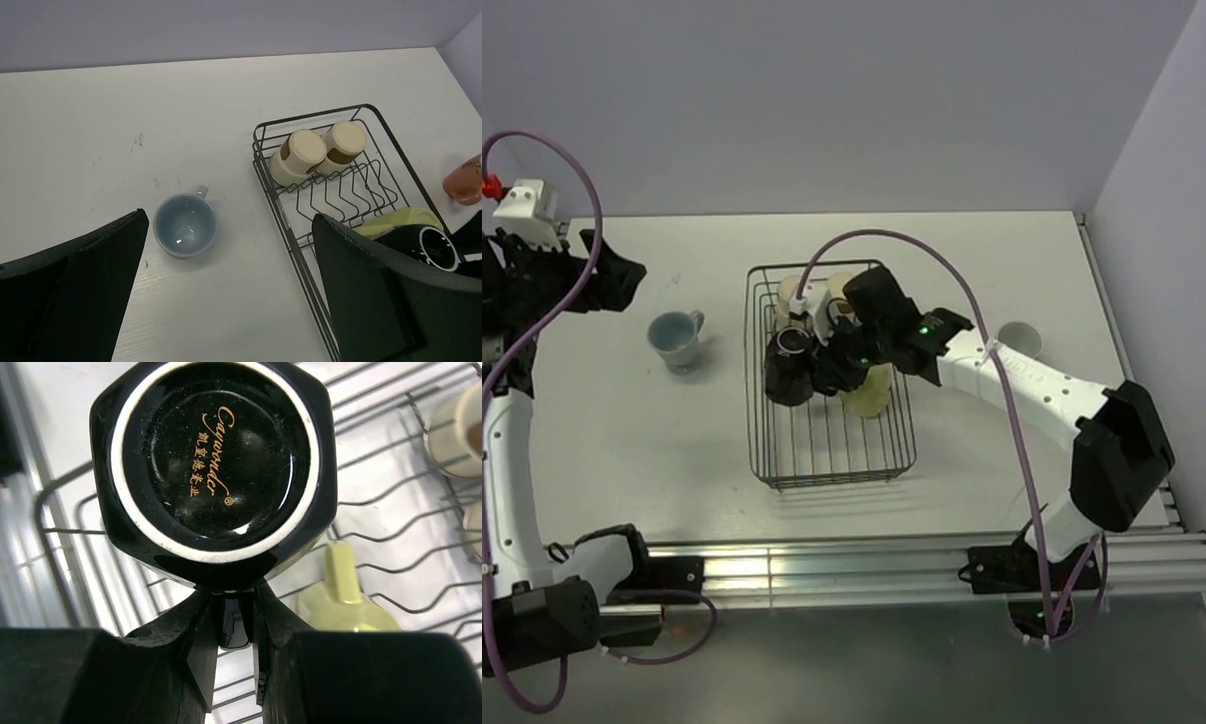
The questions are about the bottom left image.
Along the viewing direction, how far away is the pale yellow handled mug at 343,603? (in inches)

Around 7.5 in.

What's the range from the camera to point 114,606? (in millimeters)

Around 325 mm.

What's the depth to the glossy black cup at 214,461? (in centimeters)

7.3 cm or so.

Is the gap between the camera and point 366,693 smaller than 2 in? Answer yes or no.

Yes.

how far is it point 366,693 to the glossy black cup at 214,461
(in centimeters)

Estimated: 6.0 cm.

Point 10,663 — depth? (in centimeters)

Close to 3.1 cm.

